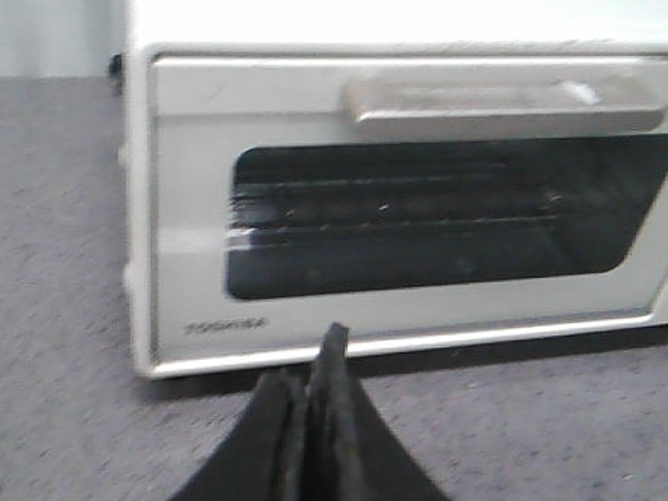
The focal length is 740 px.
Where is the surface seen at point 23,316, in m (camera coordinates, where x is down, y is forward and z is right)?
(0.039, 0.433, -0.181)

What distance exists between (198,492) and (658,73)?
0.31m

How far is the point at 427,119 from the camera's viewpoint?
0.939 feet

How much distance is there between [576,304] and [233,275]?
0.20 m

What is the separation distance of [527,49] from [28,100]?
1.548ft

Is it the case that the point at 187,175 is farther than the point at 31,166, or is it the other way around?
the point at 31,166

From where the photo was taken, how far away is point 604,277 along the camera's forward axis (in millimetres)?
420

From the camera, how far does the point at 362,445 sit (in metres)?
0.10

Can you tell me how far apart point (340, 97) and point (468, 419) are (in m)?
0.20

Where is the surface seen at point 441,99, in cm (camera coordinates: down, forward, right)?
(-5.9, 29.1, 4.1)

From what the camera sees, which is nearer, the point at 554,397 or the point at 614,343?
the point at 554,397

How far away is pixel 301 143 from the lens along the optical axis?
1.028 ft

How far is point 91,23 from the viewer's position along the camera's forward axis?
25.75 inches

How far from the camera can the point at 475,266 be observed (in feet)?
1.28

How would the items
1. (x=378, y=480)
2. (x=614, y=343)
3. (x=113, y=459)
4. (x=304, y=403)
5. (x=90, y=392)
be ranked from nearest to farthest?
(x=378, y=480) < (x=304, y=403) < (x=113, y=459) < (x=90, y=392) < (x=614, y=343)

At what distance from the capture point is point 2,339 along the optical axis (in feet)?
1.37

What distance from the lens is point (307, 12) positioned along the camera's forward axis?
0.30 m

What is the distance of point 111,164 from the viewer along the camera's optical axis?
56.9 cm

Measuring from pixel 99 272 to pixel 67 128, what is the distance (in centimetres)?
18.6

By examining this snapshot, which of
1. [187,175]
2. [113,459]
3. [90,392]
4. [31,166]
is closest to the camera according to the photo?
[187,175]

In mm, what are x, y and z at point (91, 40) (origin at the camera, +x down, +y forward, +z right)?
(-187, 664, -216)

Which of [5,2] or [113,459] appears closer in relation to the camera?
[113,459]

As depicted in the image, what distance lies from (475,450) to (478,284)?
87 mm
